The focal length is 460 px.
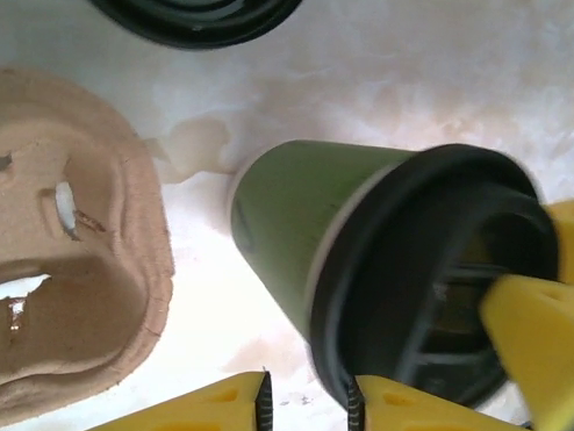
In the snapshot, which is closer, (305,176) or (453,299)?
(453,299)

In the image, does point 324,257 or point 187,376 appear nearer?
point 324,257

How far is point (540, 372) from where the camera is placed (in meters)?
0.111

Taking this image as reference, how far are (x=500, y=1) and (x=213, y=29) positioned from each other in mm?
189

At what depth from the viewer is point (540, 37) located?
0.279m

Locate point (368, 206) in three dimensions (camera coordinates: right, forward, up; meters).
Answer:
(0.021, 0.116, 0.002)

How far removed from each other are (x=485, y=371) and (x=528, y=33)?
0.229m

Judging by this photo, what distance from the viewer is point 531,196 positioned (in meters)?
0.132

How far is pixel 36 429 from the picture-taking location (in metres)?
0.199

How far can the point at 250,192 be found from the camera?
7.47 inches

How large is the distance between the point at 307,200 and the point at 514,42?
206 mm

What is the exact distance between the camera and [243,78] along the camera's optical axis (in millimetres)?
199

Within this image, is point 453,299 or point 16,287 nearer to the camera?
point 453,299

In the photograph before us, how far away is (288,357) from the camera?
0.255m

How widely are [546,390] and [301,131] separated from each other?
5.91 inches

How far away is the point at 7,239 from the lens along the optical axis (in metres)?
0.170

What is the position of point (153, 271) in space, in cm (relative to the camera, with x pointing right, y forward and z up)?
(-4.3, 14.9, -1.8)

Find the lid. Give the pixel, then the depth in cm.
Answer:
(409, 272), 10.7 cm
